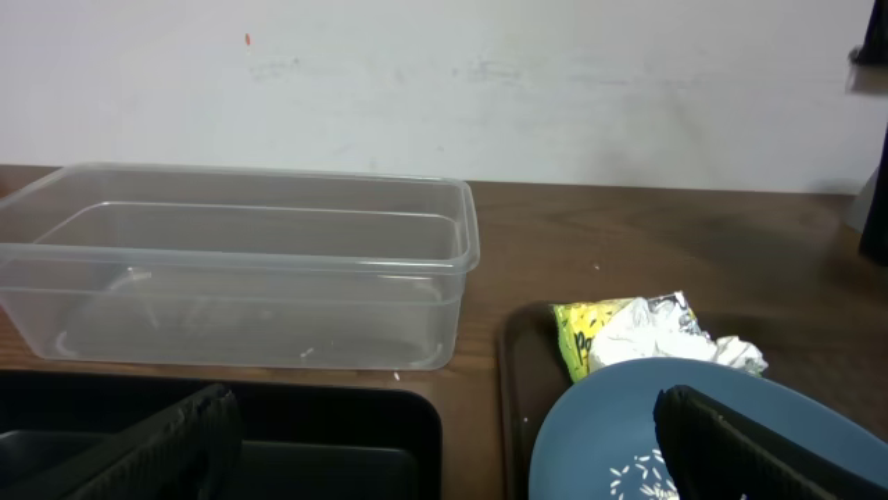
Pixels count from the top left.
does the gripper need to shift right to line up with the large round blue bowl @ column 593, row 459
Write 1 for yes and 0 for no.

1

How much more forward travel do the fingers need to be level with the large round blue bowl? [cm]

10.5 centimeters

